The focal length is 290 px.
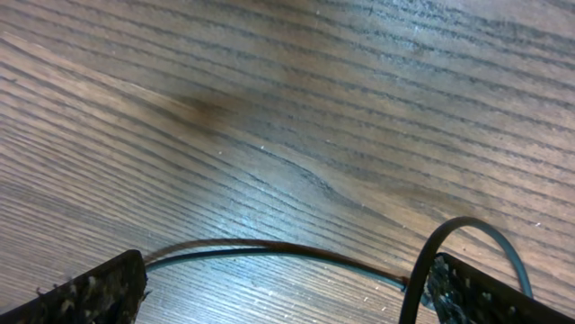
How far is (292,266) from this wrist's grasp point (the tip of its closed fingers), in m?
0.065

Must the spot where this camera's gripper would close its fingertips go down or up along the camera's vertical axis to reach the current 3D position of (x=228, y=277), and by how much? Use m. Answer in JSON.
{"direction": "down", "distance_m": 0.030}

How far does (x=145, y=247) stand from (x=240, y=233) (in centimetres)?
5.4

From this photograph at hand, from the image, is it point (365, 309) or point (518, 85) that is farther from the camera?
point (365, 309)

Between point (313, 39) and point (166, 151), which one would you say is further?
point (166, 151)

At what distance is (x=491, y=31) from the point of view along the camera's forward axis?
0.108m

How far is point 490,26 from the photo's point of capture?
10.8cm

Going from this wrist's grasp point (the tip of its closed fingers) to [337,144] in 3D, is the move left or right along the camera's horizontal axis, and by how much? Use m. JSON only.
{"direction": "right", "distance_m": 0.022}

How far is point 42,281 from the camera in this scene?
17.2 cm

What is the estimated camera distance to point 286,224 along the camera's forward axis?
14.6 cm

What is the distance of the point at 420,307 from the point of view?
0.535 feet

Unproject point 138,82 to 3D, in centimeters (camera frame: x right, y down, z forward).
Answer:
(-6.3, -3.4, 12.3)

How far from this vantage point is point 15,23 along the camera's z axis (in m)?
0.117

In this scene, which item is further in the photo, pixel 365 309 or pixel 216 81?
pixel 365 309

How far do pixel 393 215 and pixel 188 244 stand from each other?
0.107 m

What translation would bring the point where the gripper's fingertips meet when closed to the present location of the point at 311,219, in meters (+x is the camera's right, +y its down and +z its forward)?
(0.012, -0.006, 0.049)

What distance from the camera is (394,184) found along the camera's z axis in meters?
0.134

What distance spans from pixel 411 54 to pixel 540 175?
82mm

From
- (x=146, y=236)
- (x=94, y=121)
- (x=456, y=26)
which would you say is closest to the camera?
(x=456, y=26)

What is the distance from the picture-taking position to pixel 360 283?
158mm

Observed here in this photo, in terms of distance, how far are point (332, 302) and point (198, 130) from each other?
0.392 feet

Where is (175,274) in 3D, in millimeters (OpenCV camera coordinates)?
(-64, 63, 164)

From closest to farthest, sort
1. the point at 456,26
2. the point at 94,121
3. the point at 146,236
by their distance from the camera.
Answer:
the point at 456,26
the point at 94,121
the point at 146,236

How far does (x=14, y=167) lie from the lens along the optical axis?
14.3 centimetres

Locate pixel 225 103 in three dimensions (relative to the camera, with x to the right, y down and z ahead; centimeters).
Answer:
(-2.7, -2.5, 12.4)

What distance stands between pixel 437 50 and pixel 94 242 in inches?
7.50

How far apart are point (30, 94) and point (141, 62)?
0.055 meters
